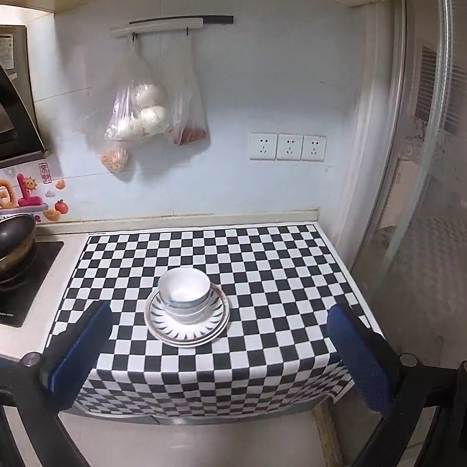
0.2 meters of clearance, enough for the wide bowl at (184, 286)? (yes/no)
Yes

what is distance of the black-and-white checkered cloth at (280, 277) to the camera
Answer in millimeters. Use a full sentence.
In this image, the depth of the black-and-white checkered cloth at (280, 277) is roughly 825 millimeters.

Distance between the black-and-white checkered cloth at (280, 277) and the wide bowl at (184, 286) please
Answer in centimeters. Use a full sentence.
The actual distance between the black-and-white checkered cloth at (280, 277) and the wide bowl at (184, 286) is close to 34.5 centimeters.

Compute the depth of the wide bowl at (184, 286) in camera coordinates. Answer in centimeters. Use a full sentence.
The camera sees the wide bowl at (184, 286) at a depth of 62.5 centimeters.

